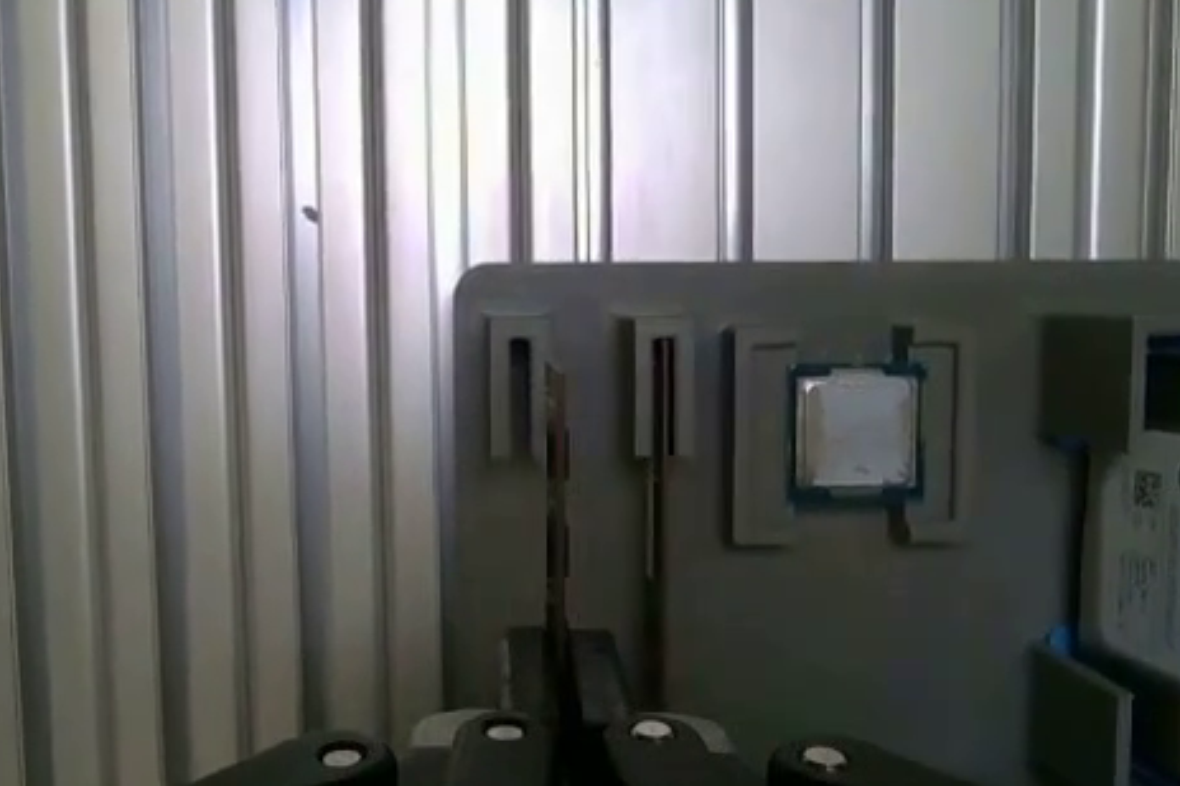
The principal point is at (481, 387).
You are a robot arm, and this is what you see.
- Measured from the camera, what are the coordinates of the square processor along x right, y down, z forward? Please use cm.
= [9.7, 0.7, 26.0]
